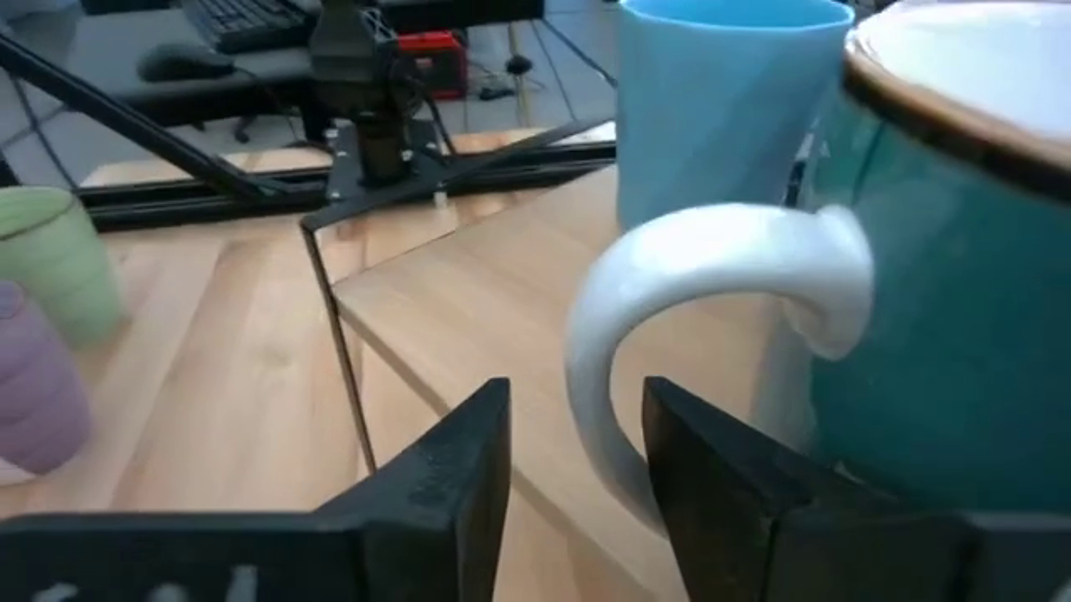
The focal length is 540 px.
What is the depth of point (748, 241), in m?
0.083
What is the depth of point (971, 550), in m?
0.037
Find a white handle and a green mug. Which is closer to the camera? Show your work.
White handle: at (712, 249), depth ≈ 8.3 cm
Green mug: at (54, 253), depth ≈ 36.9 cm
Comparison: 8.3 < 36.9
Closer to the camera: white handle
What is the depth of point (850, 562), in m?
0.048
